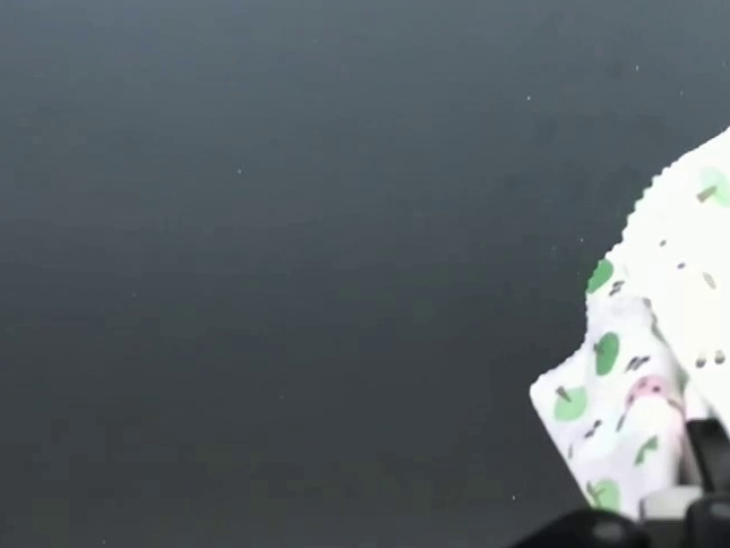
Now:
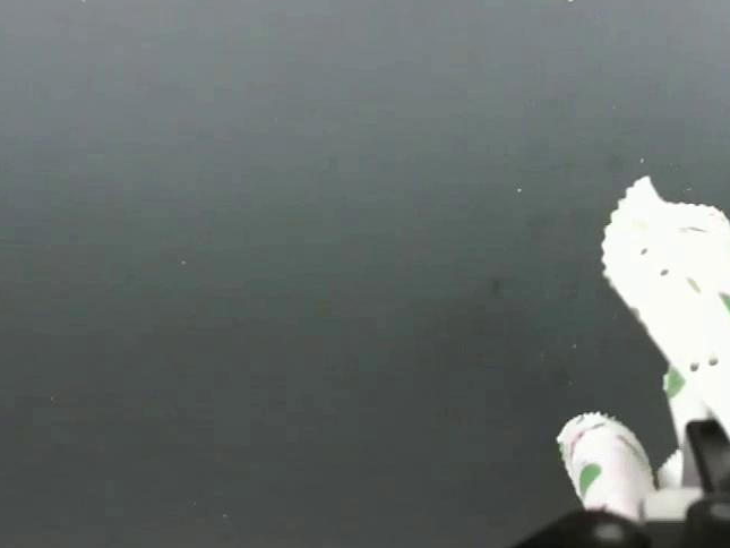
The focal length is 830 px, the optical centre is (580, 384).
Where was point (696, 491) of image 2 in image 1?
on the gripper
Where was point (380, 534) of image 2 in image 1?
[415, 412]
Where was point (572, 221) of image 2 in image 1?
[574, 124]
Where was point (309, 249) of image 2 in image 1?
[345, 156]
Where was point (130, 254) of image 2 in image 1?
[193, 164]
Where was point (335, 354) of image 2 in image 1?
[370, 251]
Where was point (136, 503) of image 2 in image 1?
[206, 385]
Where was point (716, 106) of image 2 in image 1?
[703, 14]
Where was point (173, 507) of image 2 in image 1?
[237, 389]
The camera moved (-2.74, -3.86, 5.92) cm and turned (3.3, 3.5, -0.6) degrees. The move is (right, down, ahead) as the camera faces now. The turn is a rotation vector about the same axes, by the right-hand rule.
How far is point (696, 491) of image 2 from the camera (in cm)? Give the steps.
In image 1: it moves with the camera, so can't triangulate
Depth ≈ 14.9 cm
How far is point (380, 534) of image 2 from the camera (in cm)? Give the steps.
In image 1: (415, 412)
Lens distortion: small
Without the rotation = (415, 412) rotated by (-3.3, -3.5, 0.6) degrees = (360, 459)
Shift in y = 459 - 534 = -75 px
Pixels from centre = 459 - 384 = 75 px
Depth = (focal length × move down - pixels from centre × move ahead) / shift = (830 × (-3.86) - 75 × 5.92) / (-75) = (-3203.8 - 444) / (-75) = -3647.8 / (-75) = 48.6 cm
